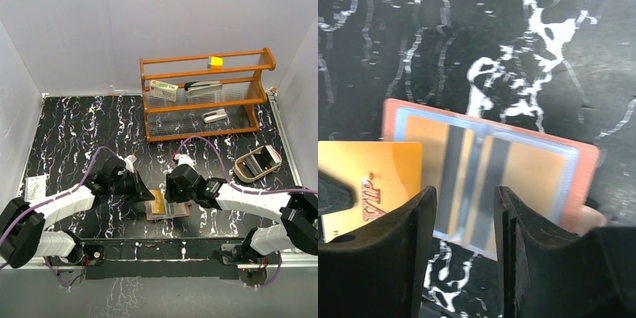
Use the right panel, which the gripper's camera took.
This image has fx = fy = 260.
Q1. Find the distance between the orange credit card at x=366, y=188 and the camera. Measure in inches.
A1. around 5.7 inches

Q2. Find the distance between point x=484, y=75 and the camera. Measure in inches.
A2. around 7.1 inches

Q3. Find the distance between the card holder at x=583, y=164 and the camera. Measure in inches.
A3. around 6.5 inches

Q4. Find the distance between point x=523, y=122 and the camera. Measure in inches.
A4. around 7.0 inches

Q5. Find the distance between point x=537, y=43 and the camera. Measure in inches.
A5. around 6.5 inches

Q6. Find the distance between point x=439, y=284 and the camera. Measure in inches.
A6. around 9.1 inches

